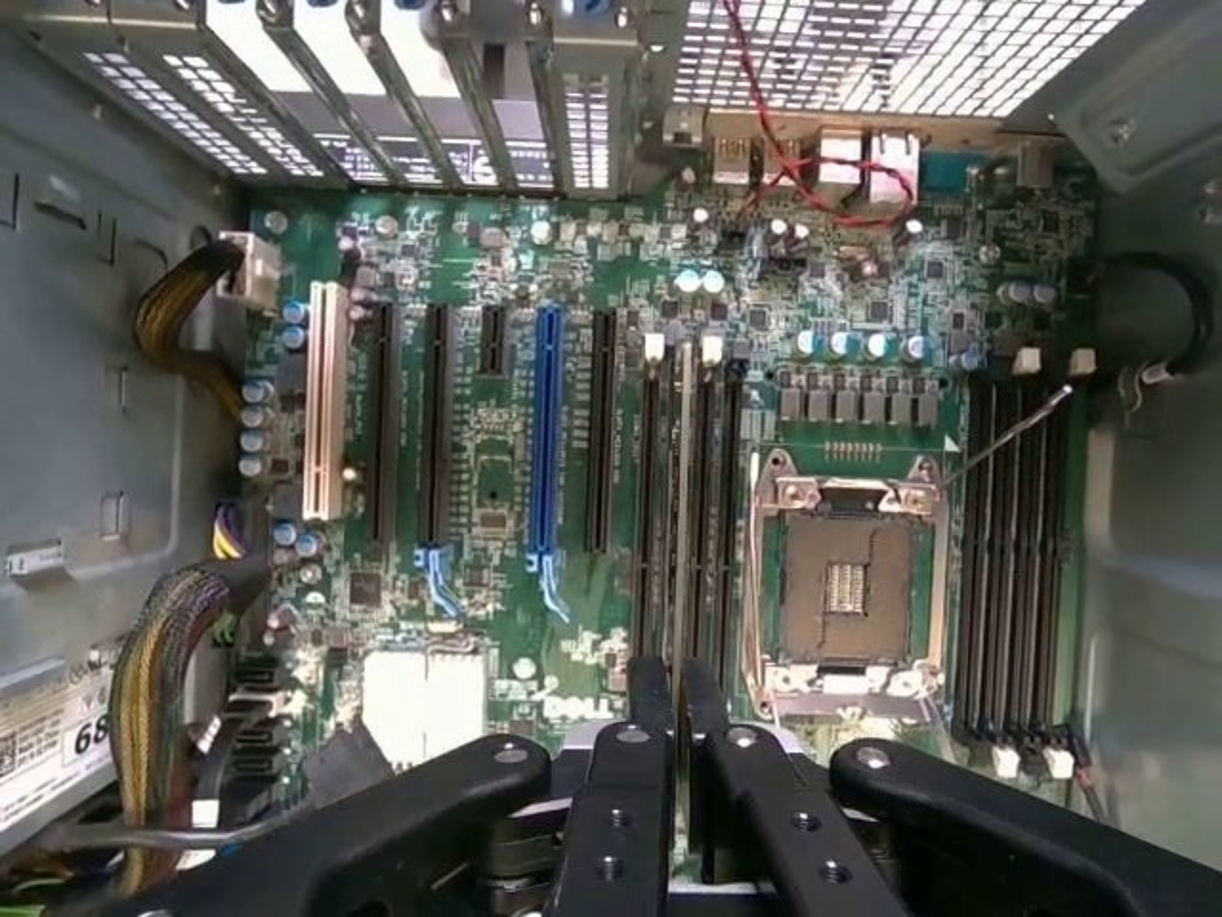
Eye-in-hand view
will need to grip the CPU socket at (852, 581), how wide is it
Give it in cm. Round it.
8 cm
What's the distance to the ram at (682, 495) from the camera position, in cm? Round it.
28 cm
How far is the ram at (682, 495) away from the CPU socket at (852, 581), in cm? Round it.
7 cm
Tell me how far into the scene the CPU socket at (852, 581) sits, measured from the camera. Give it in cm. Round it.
28 cm
